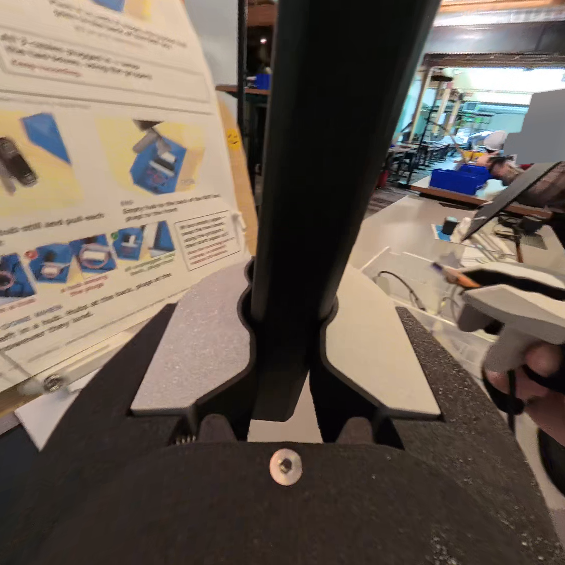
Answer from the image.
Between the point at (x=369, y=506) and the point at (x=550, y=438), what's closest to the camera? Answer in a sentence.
The nearer to the camera, of the point at (x=369, y=506) and the point at (x=550, y=438), is the point at (x=369, y=506).
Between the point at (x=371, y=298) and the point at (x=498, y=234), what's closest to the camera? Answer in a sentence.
The nearer to the camera, of the point at (x=371, y=298) and the point at (x=498, y=234), is the point at (x=371, y=298).
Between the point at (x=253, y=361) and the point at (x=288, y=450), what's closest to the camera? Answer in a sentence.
The nearer to the camera, of the point at (x=253, y=361) and the point at (x=288, y=450), is the point at (x=288, y=450).
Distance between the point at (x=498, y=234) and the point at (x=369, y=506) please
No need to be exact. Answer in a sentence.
A string stretched from the point at (x=498, y=234) to the point at (x=369, y=506) would measure 1.53 meters.
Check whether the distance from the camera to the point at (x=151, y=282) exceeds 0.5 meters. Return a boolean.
false
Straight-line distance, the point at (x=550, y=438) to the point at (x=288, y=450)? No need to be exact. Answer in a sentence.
A string stretched from the point at (x=550, y=438) to the point at (x=288, y=450) would measure 0.48 meters.
